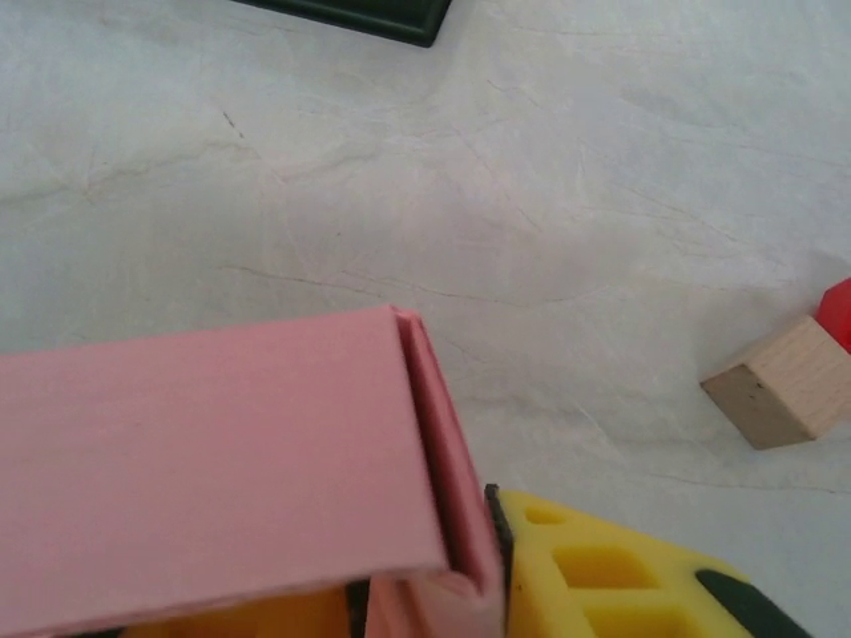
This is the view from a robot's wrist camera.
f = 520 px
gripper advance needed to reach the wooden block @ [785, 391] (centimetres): 6.7
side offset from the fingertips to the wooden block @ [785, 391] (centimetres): 11.2 to the right
